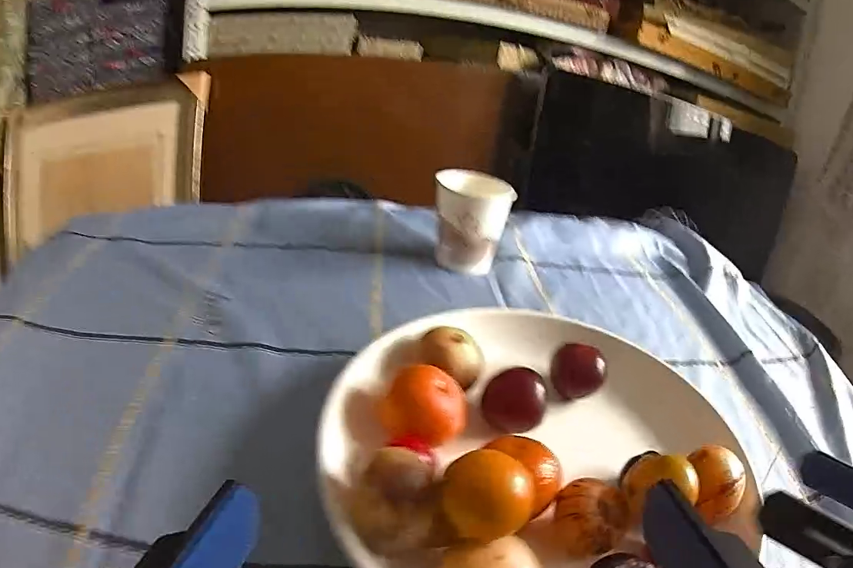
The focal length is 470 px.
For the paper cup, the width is 2.5 inches.
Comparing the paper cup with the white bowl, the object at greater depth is the paper cup.
